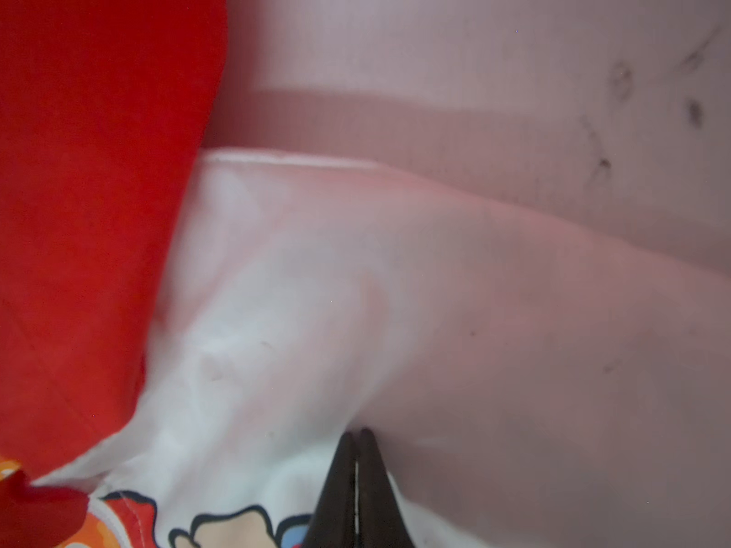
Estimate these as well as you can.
Of the spot at (132, 515) and the spot at (135, 184), the more remote from the camera is the spot at (132, 515).
Of the spot at (387, 453) and the spot at (570, 144), the one nearer the lens is the spot at (570, 144).
Of the two, the spot at (275, 493) and the spot at (116, 82), the farther is the spot at (275, 493).
The range from the camera to the spot at (564, 489) is 8.1 cm.
